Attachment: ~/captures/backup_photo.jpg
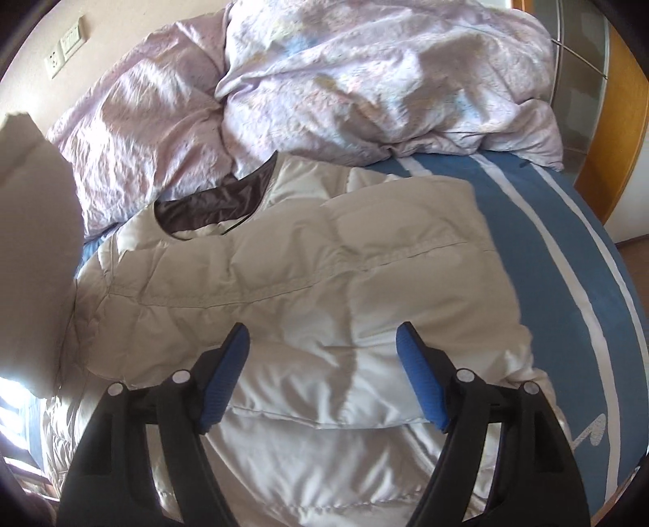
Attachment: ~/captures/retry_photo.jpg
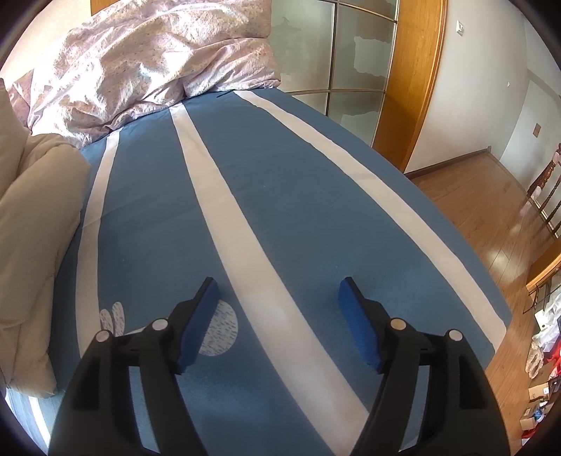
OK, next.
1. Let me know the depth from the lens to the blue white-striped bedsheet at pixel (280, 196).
17.1 cm
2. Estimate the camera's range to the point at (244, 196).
17.2 cm
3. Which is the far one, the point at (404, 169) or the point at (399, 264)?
The point at (404, 169)
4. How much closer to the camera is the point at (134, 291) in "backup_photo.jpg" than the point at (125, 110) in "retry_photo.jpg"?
14.0 cm
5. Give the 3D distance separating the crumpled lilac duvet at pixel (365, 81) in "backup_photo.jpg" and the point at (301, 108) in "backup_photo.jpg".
8.8 cm
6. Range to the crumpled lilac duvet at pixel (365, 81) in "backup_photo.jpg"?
24.5 cm
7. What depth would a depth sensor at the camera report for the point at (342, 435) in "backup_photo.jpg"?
12.5 cm
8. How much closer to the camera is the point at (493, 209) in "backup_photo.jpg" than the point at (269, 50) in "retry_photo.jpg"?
10.1 cm
